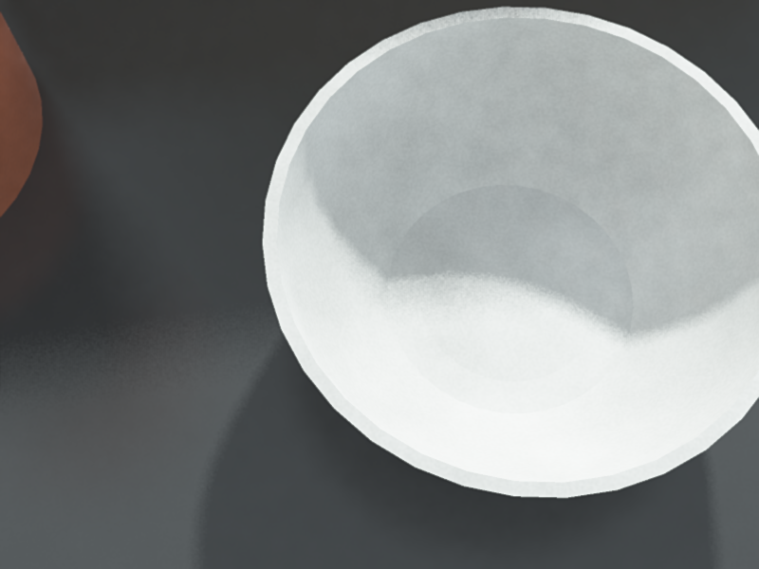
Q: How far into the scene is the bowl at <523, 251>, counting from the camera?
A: Approximately 27.0 centimetres
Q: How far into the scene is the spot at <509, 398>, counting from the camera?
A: Approximately 25.5 centimetres
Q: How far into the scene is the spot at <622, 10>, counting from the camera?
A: Approximately 30.3 centimetres
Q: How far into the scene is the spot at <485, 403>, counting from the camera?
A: Approximately 25.4 centimetres
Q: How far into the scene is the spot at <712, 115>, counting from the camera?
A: Approximately 24.5 centimetres
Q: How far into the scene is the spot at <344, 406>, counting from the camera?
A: Approximately 21.3 centimetres
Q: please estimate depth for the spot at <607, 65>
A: Approximately 25.6 centimetres
